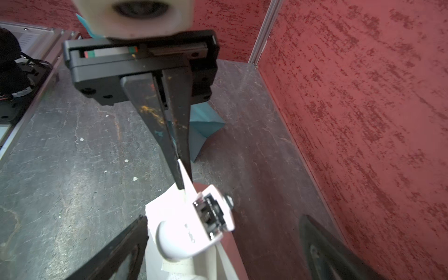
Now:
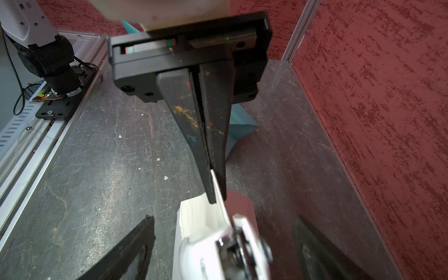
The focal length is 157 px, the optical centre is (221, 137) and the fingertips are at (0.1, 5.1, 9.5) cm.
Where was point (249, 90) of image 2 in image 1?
[204, 93]
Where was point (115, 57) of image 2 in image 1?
[74, 60]
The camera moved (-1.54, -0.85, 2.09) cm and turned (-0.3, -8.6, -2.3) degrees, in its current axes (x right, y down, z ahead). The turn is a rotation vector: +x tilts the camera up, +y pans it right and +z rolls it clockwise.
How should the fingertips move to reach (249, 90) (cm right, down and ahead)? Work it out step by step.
Same point in image 1: (204, 93)
Lens distortion: small
Corrected for the turn = (204, 93) rotated by (0.3, 8.6, 2.3) degrees = (229, 92)
Disparity in x = 229 - 249 = -20 px
Pixels from centre = 229 - 221 = 8 px
Depth = (focal length × move right - pixels from centre × move ahead) / disparity = (157 × (-1.54) - 8 × 2.09) / (-20) = (-241.78 - 16.72) / (-20) = -258.5 / (-20) = 12.9 cm
Right of the camera ≈ 2.3 cm
Down from the camera ≈ -3.5 cm
From the fingertips = (right, down, depth) - fingertips = (2.3, -3.5, 12.9) - (0.1, 5.1, 9.5) = (2.2, -8.6, 3.4) cm
Between the fingers? no
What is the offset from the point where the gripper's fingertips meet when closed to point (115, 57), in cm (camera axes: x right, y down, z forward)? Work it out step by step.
Same point in image 1: (74, 60)
Lens distortion: small
Corrected for the turn = (74, 60) rotated by (0.3, 8.6, 2.3) degrees = (115, 63)
Disparity in y = 63 - 57 = 6 px, too small to triangulate
Depth by eye ≈ 9.2 cm
Right of the camera ≈ -6.1 cm
Down from the camera ≈ -4.3 cm
From the fingertips = (right, down, depth) - fingertips = (-6.1, -4.3, 9.2) - (0.1, 5.1, 9.5) = (-6.2, -9.4, -0.3) cm
Between the fingers? no
